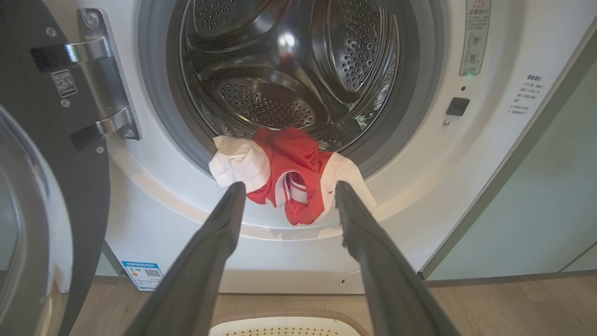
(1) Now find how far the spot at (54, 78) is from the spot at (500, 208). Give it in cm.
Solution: About 60.4 cm.
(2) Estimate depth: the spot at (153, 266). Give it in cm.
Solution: About 43.6 cm.
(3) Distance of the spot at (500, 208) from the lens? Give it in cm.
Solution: About 37.9 cm.
